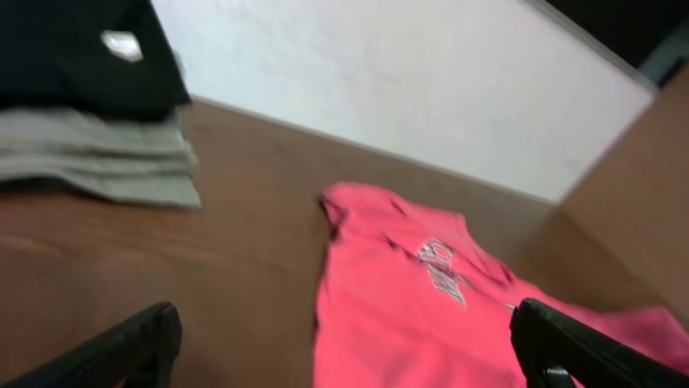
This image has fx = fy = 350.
In the end effector frame, the vertical misalignment between the approach axis and the black garment @ [60, 69] is 4.2 cm up.
Relative to the jaws, the side-to-side position of the black garment @ [60, 69] is 21.9 cm to the left.
Laterally, the T-shirt @ [420, 295] lies away from the gripper tips by 8.4 cm to the right.
Measured along the approach axis, the fingertips are short of the T-shirt @ [420, 295] by 23.7 cm.
